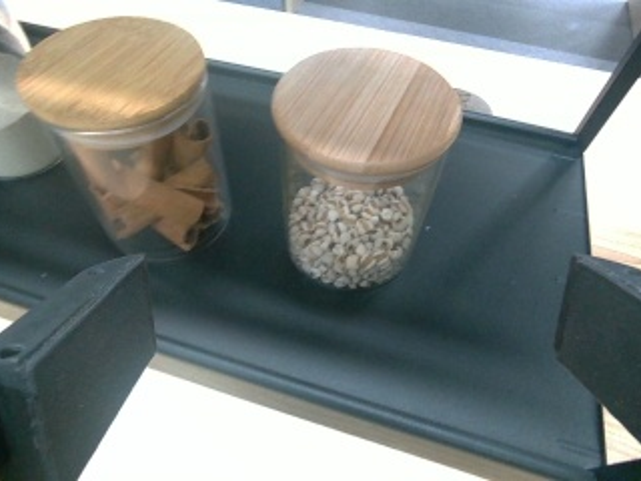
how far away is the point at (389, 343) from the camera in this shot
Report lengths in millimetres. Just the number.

195

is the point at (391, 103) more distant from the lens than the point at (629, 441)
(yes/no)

No

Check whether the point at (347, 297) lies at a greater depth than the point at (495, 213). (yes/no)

No

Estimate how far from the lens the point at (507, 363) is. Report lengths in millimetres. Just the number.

191

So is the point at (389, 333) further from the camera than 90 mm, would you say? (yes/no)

Yes

